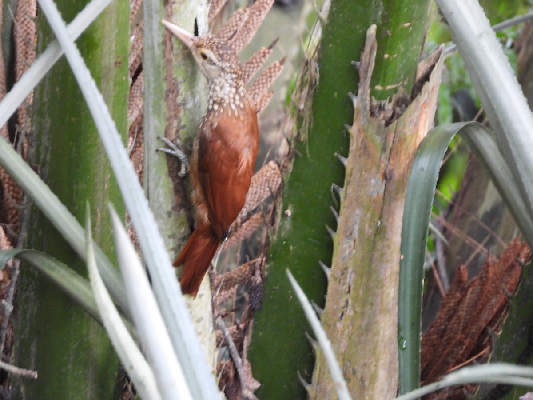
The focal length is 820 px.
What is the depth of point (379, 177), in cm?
48.7
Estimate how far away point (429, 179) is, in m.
0.45
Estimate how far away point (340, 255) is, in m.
0.50
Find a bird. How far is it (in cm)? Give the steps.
Pixel: (217, 154)
Edges: (194, 295), (224, 42)
Size in pixels = √((224 − 194)² + (295 − 42)²) = 255 px
Real size ≈ 17.5 cm
Distance from the camera = focal length × real size ÷ size in pixels = 820 × 17.5 ÷ 255 = 56.3 cm
